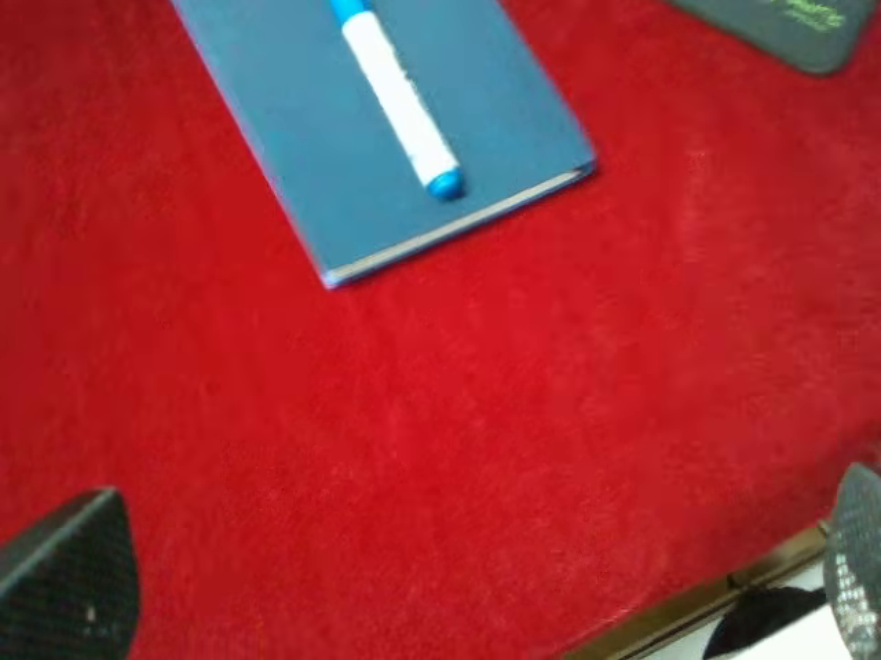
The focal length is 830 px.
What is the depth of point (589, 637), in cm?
36.4
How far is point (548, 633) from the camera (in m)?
0.36
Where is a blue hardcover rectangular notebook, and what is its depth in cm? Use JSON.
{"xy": [298, 95], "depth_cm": 41.7}
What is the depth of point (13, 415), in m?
0.37
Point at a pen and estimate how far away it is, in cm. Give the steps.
Pixel: (435, 165)
Opposite edges: (381, 105), (414, 88)
Apparent size = √((414 - 381)² + (105 - 88)²) = 37 px
Physical size ≈ 1.8 cm
Distance = focal length × physical size / apparent size = 830 × 1.8 / 37 = 40.4 cm
